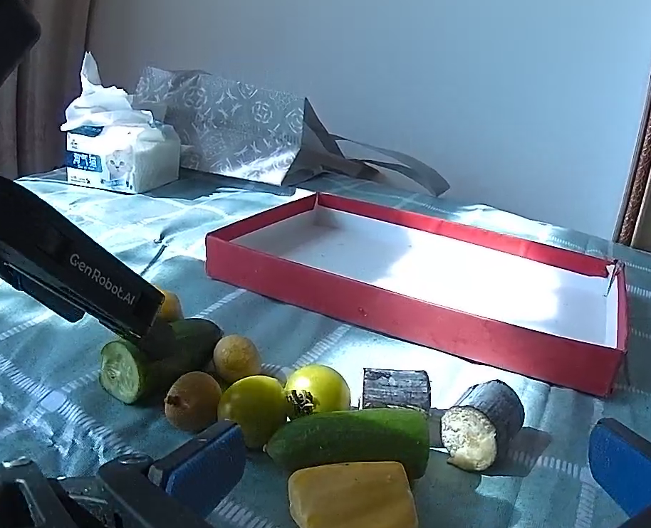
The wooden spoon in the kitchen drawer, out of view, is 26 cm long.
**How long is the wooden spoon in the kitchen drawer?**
26 cm long

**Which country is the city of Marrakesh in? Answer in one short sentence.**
Marrakesh is in Morocco.

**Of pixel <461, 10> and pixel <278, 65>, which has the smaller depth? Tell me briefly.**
Pixel <461, 10>, it seems.

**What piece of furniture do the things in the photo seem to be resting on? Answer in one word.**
Table

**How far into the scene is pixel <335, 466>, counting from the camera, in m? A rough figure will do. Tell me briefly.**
That's 0.20m.

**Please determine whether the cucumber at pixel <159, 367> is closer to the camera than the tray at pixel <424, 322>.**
yes

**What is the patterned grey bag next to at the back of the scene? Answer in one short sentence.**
The patterned grey bag is next to a pack of tissues.

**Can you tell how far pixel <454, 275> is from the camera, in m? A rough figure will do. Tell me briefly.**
Looks like 0.45m.

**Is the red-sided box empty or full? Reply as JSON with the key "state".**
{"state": "empty"}

